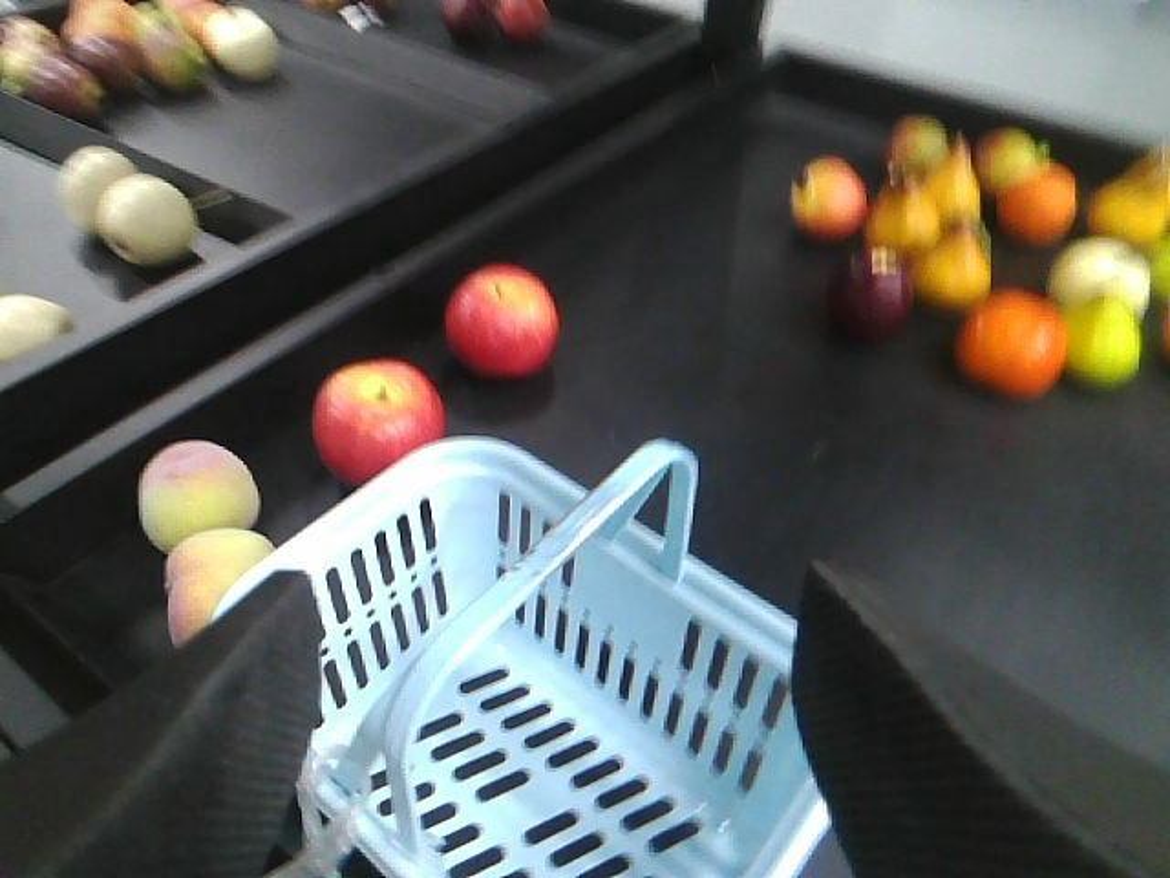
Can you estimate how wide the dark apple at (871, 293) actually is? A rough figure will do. Approx. 70 millimetres
